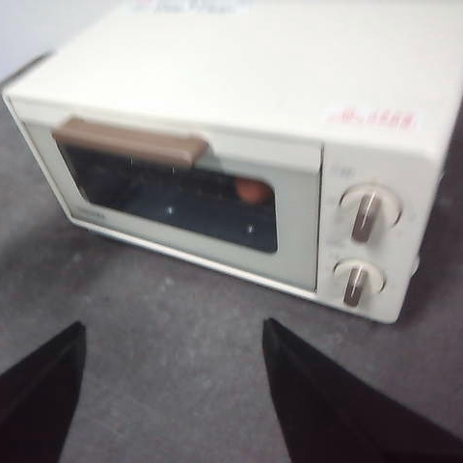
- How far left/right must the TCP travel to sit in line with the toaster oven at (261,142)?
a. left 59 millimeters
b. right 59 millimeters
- b.
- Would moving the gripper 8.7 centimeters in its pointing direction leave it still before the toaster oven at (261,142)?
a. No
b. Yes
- b.
